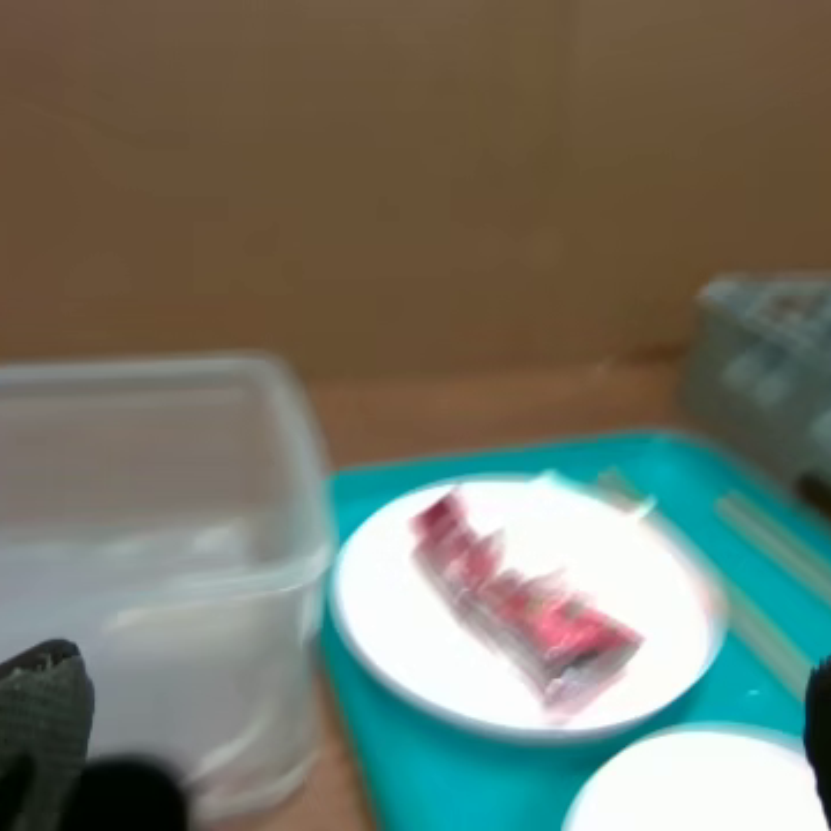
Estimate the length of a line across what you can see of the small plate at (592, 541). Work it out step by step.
Actual size ≈ 18.2 cm
Edge pixels: (349, 538), (698, 678)
Size in pixels = sqrt((698 - 349)^2 + (678 - 538)^2) = 376 px
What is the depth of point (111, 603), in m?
0.222
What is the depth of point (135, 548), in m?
0.395
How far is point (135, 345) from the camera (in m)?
0.580
